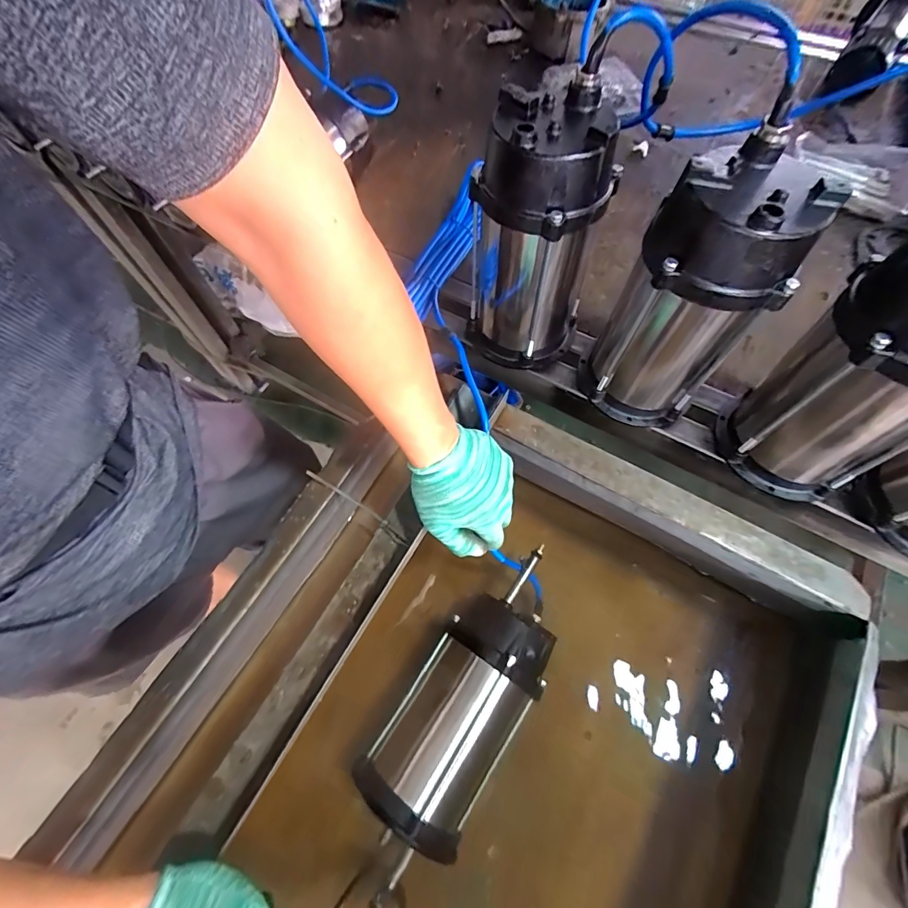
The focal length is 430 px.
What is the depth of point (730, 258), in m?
0.378
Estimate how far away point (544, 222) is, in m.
0.414
